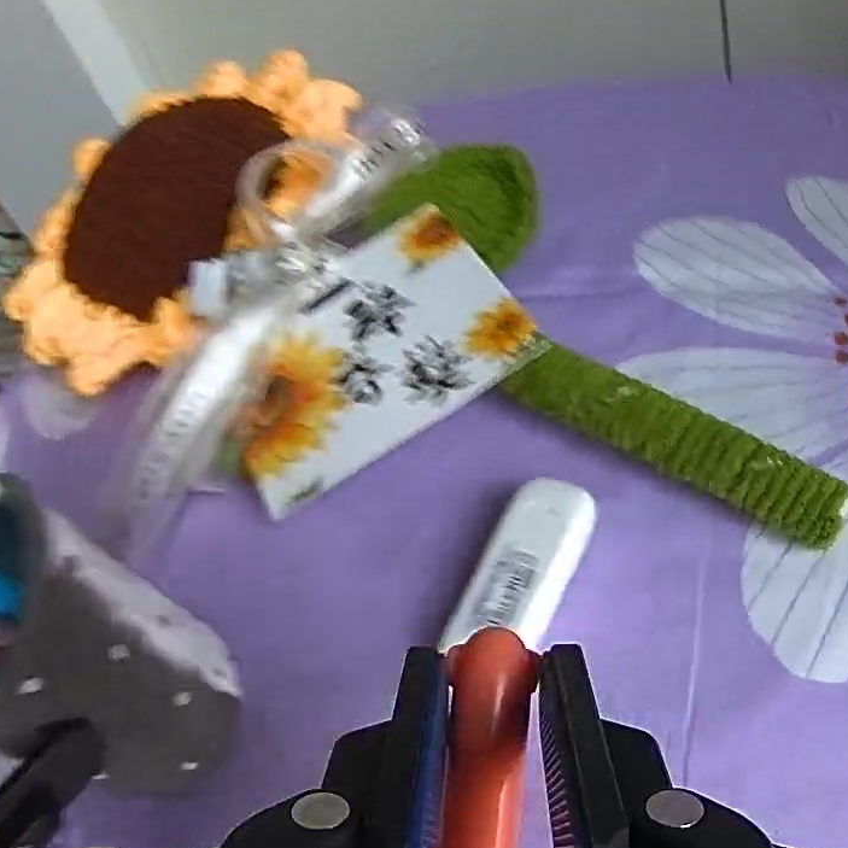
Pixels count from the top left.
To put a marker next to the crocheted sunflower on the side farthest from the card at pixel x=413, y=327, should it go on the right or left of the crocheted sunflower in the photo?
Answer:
left
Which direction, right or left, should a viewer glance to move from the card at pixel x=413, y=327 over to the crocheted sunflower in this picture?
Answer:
left
